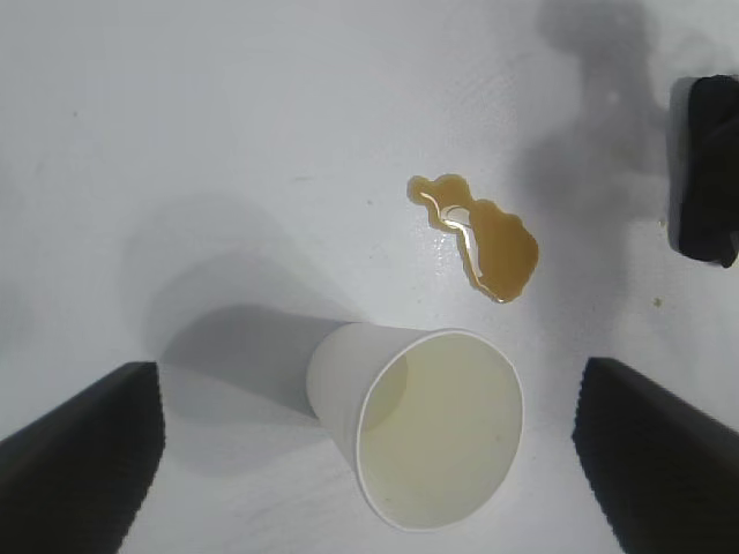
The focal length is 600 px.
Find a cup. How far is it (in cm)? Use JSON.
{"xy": [419, 409], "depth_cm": 26.8}
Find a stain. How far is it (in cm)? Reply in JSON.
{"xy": [499, 251], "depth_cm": 30.4}
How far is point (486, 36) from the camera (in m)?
0.29
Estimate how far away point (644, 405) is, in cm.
9.9
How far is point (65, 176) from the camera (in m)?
0.22
